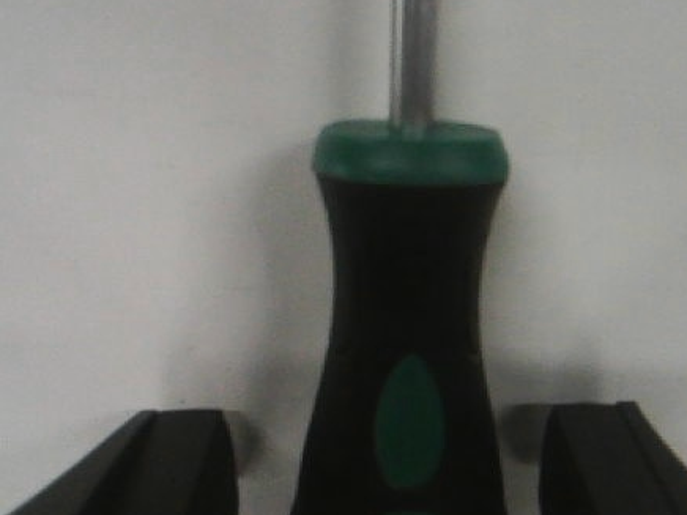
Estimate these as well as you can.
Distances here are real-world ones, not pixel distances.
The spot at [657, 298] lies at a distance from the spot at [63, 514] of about 93 mm.
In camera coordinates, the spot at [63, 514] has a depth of 84 mm.
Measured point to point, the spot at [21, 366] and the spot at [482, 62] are 89 mm apart.
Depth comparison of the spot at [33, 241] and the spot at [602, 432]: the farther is the spot at [33, 241].
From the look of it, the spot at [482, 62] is 116 mm from the camera.
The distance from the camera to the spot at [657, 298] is 126 mm.
